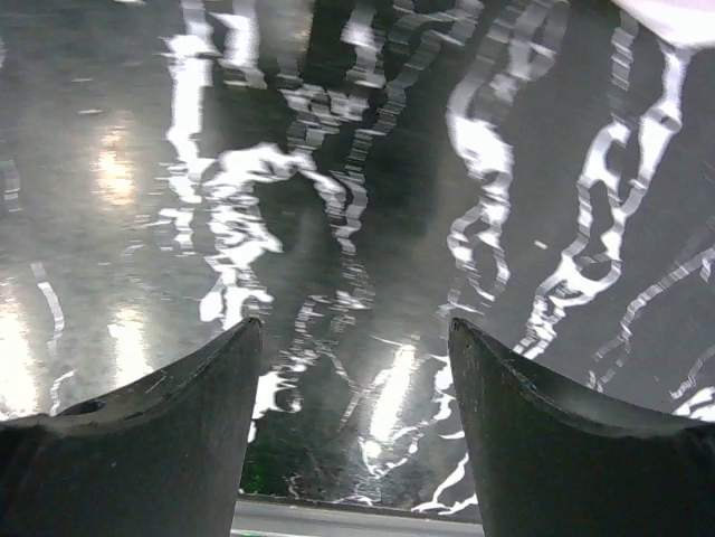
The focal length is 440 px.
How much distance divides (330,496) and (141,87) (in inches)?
9.59

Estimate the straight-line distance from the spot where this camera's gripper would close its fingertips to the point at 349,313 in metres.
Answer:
0.045

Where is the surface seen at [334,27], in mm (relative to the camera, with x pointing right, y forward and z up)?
(-8, 134, 76)

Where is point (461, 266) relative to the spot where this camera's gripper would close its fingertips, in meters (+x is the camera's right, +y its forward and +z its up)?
(0.043, 0.033, 0.022)

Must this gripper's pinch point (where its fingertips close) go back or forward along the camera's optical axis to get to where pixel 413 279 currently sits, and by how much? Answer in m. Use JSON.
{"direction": "forward", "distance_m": 0.036}

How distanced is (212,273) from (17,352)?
0.349 ft

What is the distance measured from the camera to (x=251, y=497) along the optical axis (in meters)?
0.286

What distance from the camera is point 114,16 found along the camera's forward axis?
0.427ft

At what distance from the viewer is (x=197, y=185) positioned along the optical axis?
16.0 cm

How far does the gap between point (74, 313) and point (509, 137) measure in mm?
193

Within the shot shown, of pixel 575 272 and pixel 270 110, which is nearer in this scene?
pixel 270 110

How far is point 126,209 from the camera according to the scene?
16.4cm

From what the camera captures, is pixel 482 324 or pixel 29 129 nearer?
pixel 29 129

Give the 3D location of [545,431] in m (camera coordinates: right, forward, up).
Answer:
(0.031, 0.072, -0.026)

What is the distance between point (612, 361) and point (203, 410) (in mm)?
201

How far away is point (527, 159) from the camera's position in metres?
0.158

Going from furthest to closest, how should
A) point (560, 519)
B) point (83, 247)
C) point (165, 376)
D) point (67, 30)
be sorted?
point (83, 247), point (67, 30), point (165, 376), point (560, 519)

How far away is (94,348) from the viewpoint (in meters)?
0.200

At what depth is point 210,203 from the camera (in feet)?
0.536

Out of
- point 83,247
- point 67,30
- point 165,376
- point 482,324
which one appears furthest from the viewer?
point 482,324

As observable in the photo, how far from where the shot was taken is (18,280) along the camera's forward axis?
0.179 m

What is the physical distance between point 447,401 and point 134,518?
7.09 inches

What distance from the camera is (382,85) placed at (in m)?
0.143

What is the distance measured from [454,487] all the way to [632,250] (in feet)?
0.581

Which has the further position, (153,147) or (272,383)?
(272,383)

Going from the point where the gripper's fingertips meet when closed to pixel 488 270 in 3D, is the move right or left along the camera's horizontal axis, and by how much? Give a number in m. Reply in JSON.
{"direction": "right", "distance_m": 0.055}

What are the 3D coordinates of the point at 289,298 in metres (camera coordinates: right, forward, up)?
(-0.031, 0.188, -0.011)
